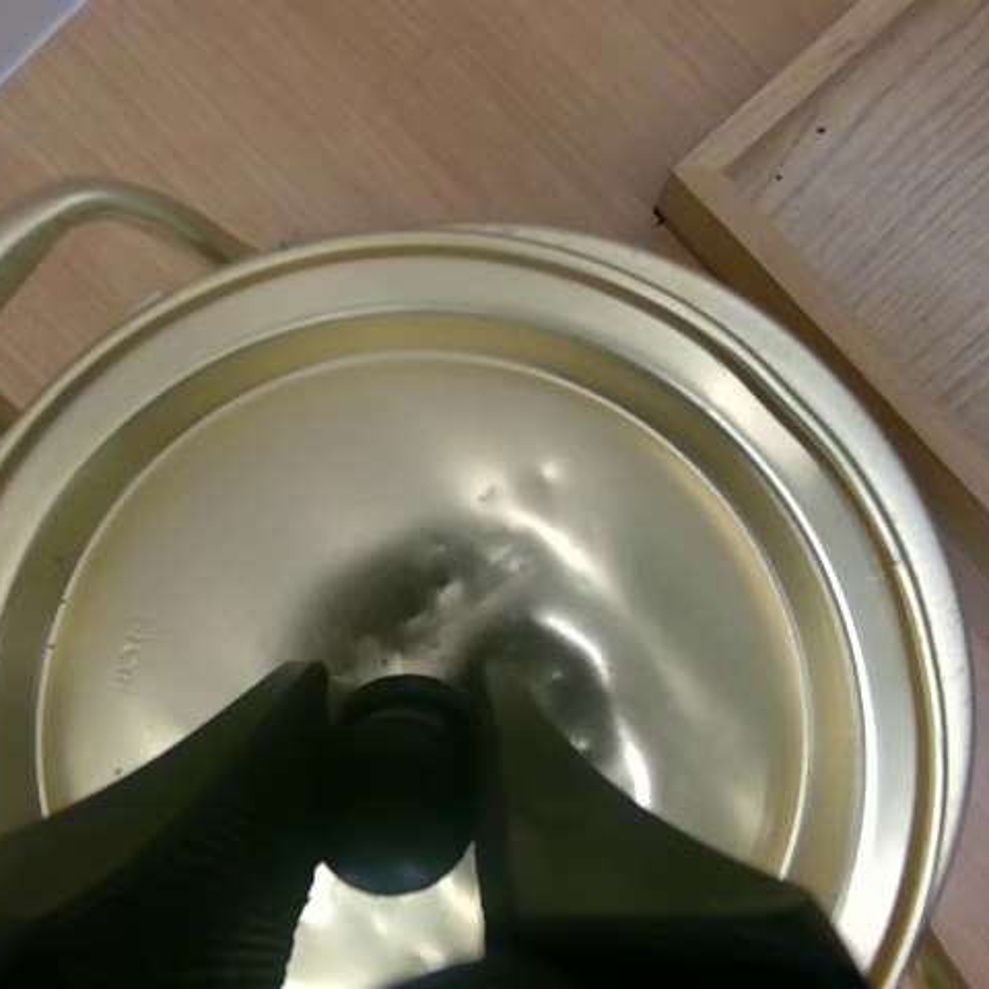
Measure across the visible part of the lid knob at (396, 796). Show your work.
Physical size ≈ 3.0 cm
Edge pixels: (396, 676), (396, 895)
Apparent size = 895 − 676 = 219 px
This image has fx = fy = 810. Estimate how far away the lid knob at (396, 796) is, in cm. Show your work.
Distance = focal length × physical size ÷ apparent size = 810 × 3.0 ÷ 219 = 11.1 cm
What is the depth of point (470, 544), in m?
0.14
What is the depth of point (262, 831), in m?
0.09
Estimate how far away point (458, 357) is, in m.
0.14
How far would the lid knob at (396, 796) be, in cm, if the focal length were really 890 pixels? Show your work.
Distance = focal length × physical size ÷ apparent size = 890 × 3.0 ÷ 219 = 12.2 cm
